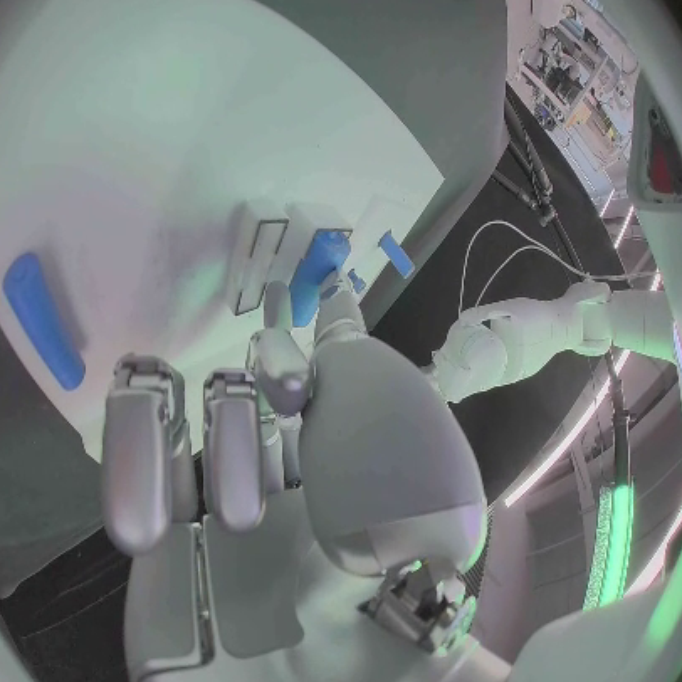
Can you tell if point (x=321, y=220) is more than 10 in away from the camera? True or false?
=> False.
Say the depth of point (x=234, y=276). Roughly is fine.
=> 4 in.
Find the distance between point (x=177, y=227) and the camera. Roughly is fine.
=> 3 in.
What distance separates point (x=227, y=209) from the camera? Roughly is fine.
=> 3 in.
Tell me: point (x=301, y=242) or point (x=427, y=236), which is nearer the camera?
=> Point (x=301, y=242).
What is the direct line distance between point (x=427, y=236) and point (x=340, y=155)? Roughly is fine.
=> 15 in.
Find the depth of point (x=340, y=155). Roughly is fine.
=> 4 in.
